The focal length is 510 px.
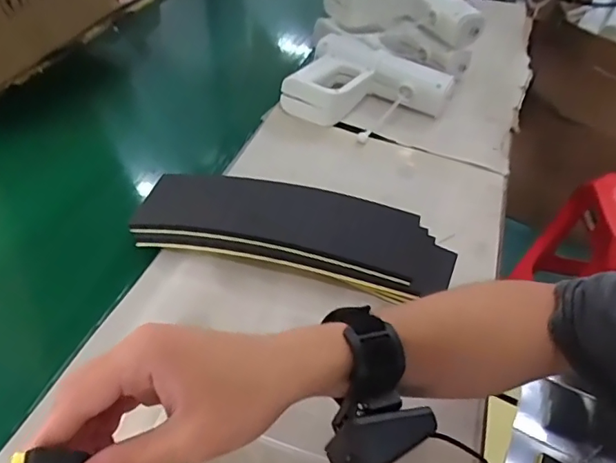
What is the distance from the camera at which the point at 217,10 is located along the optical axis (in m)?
1.40

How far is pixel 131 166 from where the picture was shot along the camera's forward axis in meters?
2.05

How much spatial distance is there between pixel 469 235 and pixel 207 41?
116.5 centimetres

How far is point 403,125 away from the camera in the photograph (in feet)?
2.50

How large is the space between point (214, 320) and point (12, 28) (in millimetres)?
522

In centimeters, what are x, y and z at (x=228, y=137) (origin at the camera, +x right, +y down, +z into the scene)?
(-30.5, -35.9, 195.4)

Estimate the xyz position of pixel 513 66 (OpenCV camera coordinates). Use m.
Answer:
(0.356, -0.286, 0.897)

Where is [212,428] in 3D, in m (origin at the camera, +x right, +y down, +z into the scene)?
(-0.047, 0.096, 0.249)

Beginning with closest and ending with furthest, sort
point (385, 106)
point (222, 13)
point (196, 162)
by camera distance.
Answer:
1. point (385, 106)
2. point (222, 13)
3. point (196, 162)

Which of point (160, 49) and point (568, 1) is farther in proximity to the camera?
point (160, 49)

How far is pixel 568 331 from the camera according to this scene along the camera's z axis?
359 mm

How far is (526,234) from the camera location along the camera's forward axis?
1668 millimetres

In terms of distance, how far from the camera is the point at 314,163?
67.4cm

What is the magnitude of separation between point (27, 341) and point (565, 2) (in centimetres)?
140.8

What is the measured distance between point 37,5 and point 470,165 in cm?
64.9

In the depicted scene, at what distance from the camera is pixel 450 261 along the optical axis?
0.57m

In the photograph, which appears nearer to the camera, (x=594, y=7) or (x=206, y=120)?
(x=594, y=7)

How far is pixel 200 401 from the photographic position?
0.25 metres

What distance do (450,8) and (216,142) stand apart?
1.32m

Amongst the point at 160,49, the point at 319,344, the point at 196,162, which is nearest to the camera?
the point at 319,344

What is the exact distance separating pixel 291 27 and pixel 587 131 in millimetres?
1588

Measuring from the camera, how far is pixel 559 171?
1397mm
